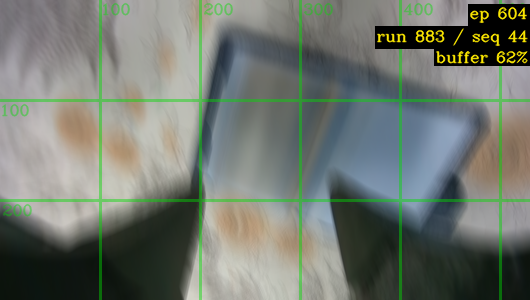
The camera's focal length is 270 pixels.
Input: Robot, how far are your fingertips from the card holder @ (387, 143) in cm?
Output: Around 7.0 cm.
